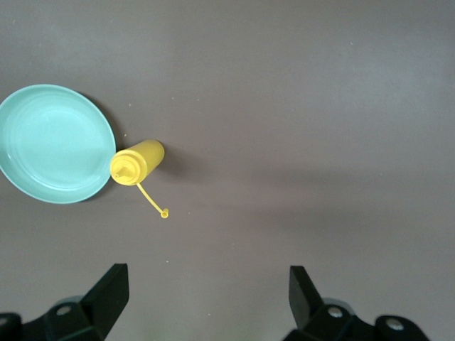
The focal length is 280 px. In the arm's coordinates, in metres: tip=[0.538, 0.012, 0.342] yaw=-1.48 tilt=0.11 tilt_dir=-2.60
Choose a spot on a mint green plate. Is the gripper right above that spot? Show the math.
Mint green plate: at (53, 143)
Going straight down, the gripper lands at: (211, 164)
Gap right in the image: about -0.270 m
Gap up in the image: about 0.042 m
Image right, in the arm's axes = (cos(yaw), sin(yaw)) = (cos(-1.48), sin(-1.48)) = (0.091, -0.996)
Image up, in the arm's axes = (-sin(yaw), cos(yaw)) = (0.996, 0.091)
Move = gap right * image right + gap up * image up = -0.270 * (0.091, -0.996) + 0.042 * (0.996, 0.091) = (0.017, 0.273) m
New position = tip + move = (0.538, 0.012) + (0.017, 0.273) = (0.555, 0.285) m
Distance to move = sqrt(0.017^2 + 0.273^2) = 0.274 m
Lined up (within 0.02 m)? 0.274 >= 0.02, so no
